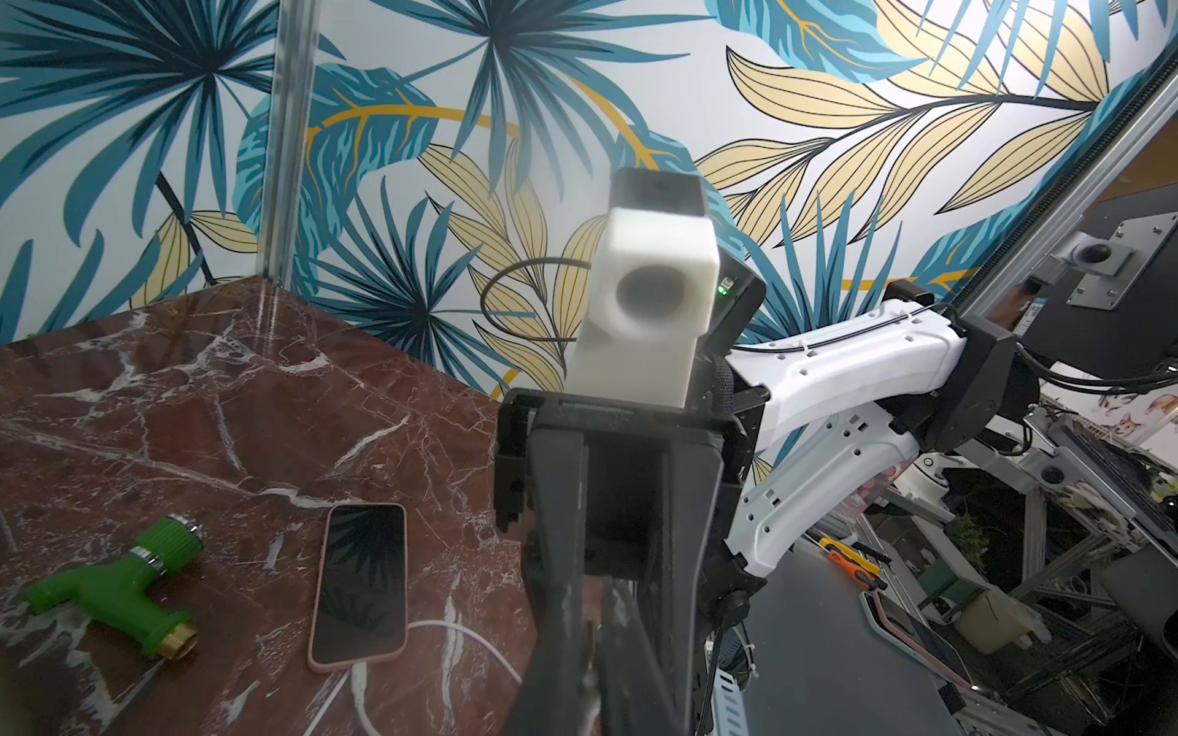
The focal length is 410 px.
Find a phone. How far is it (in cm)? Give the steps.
Pixel: (362, 611)
Edges: (357, 662), (360, 504)
Apparent size = sqrt((360 - 357)**2 + (662 - 504)**2) = 158 px
Physical size ~ 14.4 cm
Distance = focal length * physical size / apparent size = 410 * 14.4 / 158 = 37.4 cm
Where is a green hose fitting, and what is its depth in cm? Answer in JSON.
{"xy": [104, 589], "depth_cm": 29.1}
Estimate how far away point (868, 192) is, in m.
0.576
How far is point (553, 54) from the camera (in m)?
0.558
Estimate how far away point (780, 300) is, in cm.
65.3
